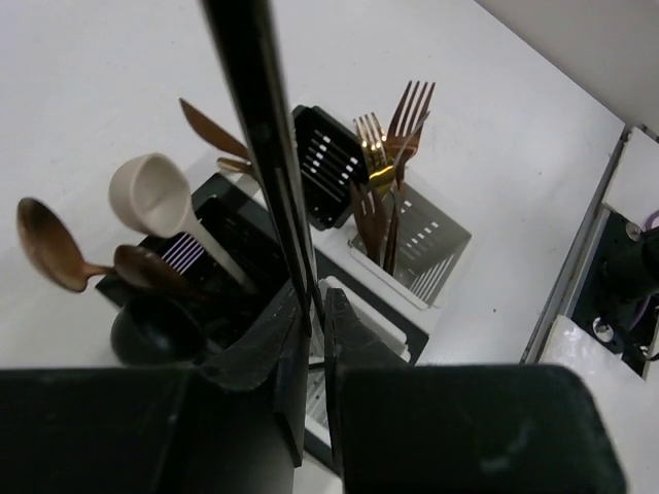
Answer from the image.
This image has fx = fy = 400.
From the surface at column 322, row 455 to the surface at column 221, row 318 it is 10 centimetres.
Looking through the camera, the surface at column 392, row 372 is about 3 centimetres away.
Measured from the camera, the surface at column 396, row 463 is 3 centimetres away.
